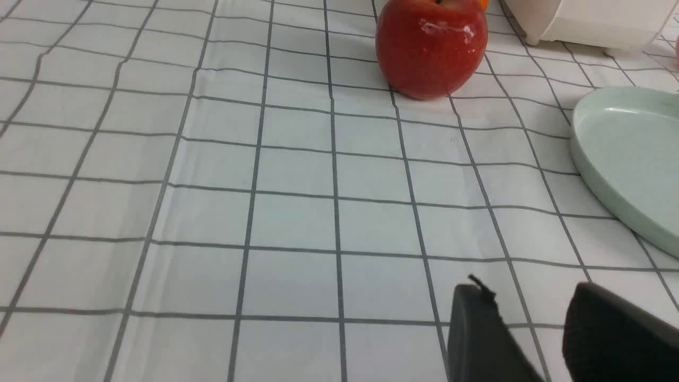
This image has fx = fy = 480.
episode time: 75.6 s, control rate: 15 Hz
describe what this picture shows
A dark gripper reaches over a white surface with a dark grid pattern, with a red apple, a pale green dish and part of a white object toward the far side.
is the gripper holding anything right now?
No, it's empty.
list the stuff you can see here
A red apple, a bit of something orange behind it, a pale green dish, part of a white object, a grid-patterned surface and dark gripper fingers.
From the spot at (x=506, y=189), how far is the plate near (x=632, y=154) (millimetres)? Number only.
122
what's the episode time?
75.6 s
